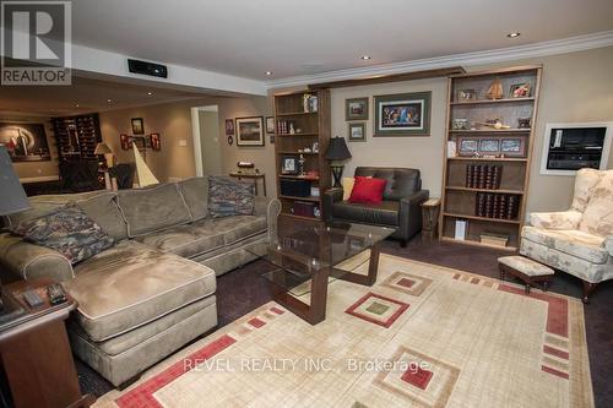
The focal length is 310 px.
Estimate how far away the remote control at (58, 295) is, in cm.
148.3
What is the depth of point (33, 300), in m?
1.452
